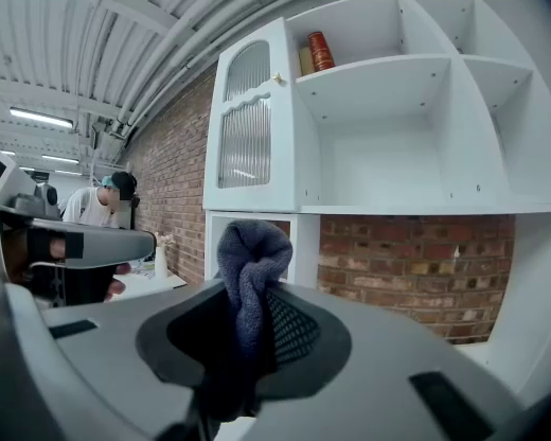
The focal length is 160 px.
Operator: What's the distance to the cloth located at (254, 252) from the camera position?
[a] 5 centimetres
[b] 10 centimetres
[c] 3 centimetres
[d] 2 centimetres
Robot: [b]
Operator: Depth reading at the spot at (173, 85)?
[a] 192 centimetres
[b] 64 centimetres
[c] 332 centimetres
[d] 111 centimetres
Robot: [d]
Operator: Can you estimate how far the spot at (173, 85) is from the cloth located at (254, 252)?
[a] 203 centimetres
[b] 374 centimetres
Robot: [a]
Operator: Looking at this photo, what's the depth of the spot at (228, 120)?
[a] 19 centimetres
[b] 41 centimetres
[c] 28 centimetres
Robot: [b]
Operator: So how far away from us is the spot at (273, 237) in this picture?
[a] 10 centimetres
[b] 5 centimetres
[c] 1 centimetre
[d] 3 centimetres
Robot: [a]
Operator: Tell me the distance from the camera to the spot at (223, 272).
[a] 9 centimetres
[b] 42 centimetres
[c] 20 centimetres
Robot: [a]
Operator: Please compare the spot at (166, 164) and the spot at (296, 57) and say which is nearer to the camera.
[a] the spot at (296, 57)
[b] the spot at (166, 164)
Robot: [a]
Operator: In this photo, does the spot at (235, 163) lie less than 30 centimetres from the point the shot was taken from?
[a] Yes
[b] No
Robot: [b]
